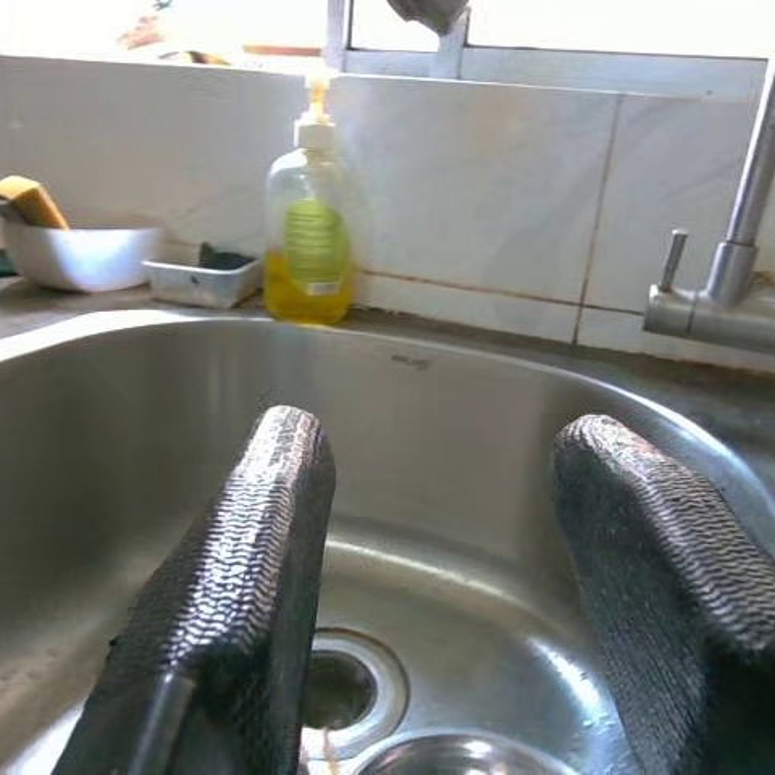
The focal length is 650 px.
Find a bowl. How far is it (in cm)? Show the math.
Position in the image: (97, 257)
Endpoints: (8, 254), (159, 254)
Size in pixels = 159 - 8 = 151 px
True size ~ 11.7 cm
Depth = focal length * true size / size in pixels = 650 * 11.7 / 151 = 50.4 cm
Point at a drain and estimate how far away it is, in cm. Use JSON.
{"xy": [356, 695], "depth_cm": 43.5}
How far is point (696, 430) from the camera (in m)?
0.39
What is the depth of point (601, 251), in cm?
49.0
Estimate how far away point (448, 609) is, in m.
0.50
